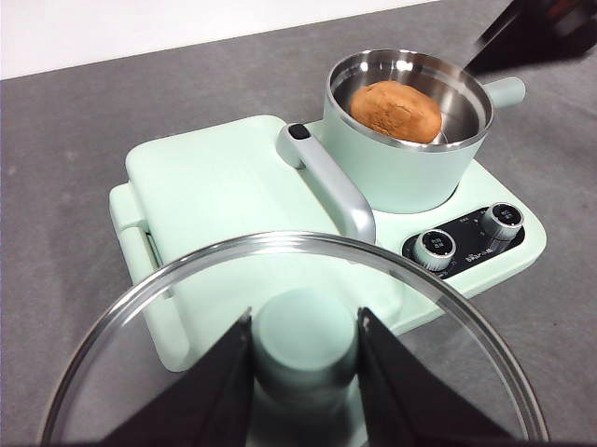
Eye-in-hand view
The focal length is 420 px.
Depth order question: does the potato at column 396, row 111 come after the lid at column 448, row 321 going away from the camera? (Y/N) Y.
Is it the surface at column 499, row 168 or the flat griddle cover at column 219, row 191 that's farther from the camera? The surface at column 499, row 168.
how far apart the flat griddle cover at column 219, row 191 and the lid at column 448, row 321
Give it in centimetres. About 25.1 centimetres.
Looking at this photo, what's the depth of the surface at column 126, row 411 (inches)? About 6.0 inches.
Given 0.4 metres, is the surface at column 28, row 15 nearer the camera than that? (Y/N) N.
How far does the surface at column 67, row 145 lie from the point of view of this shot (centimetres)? About 52.0 centimetres.
